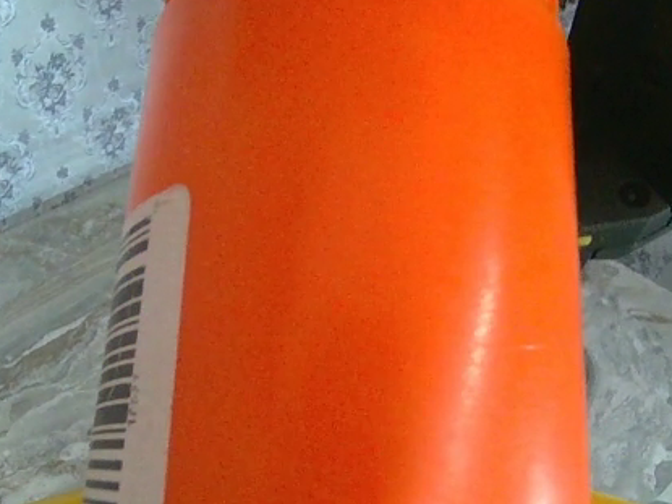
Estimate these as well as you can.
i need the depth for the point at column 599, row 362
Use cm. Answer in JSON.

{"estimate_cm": 52.6}

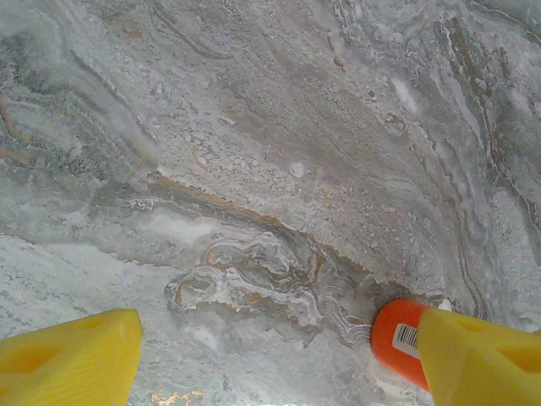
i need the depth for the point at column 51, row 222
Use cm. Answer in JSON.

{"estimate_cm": 15.9}

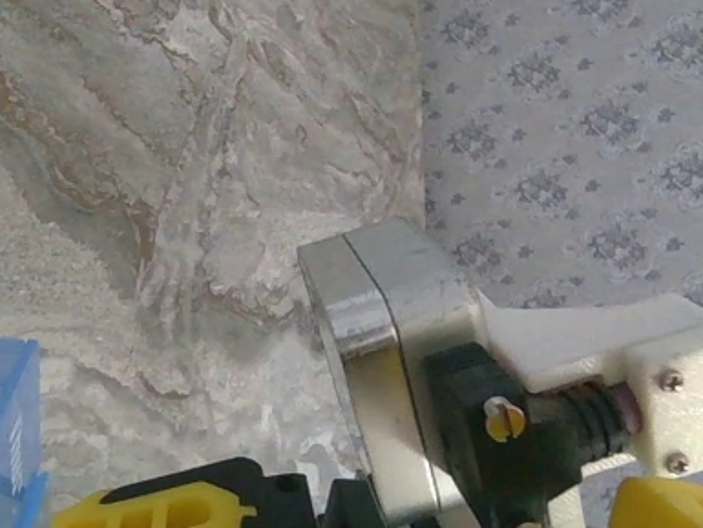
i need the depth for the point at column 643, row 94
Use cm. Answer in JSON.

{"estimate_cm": 67.6}

